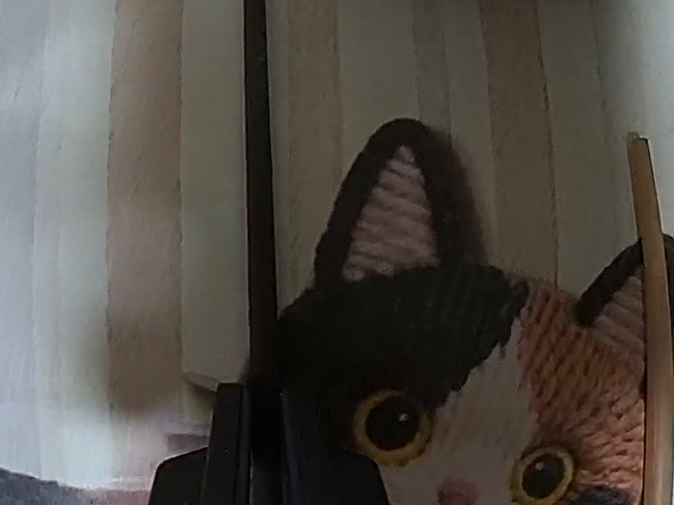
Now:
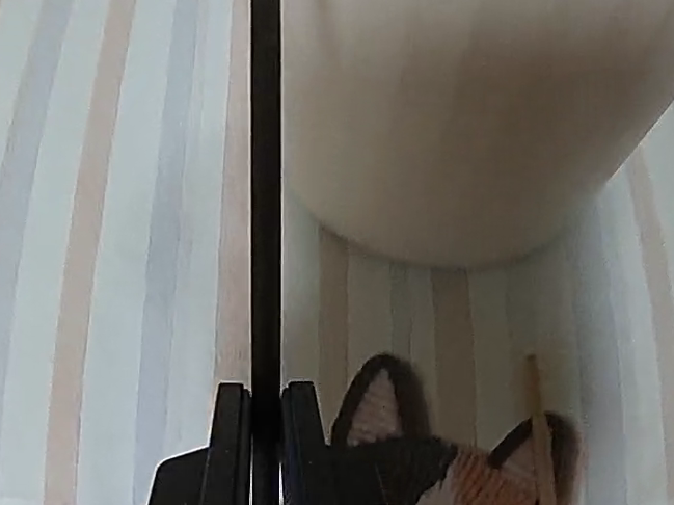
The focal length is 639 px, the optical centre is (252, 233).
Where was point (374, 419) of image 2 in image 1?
[390, 233]
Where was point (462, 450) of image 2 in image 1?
[535, 290]
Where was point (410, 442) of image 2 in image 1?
[452, 276]
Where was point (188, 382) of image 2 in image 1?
[65, 175]
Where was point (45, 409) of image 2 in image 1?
out of view
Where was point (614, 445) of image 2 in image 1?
out of view
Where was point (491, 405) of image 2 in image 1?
[580, 216]
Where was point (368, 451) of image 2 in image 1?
[382, 289]
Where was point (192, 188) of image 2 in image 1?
out of view
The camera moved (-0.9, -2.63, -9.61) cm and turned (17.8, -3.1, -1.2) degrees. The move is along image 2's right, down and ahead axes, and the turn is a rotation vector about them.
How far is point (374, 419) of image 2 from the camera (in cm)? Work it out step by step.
Match in image 1: (390, 233)
Lens distortion: too large to triangulate
Estimated depth ~ 21.3 cm
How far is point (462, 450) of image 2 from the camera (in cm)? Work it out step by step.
Match in image 1: (535, 290)
Lens distortion: too large to triangulate
Estimated depth ~ 20.7 cm
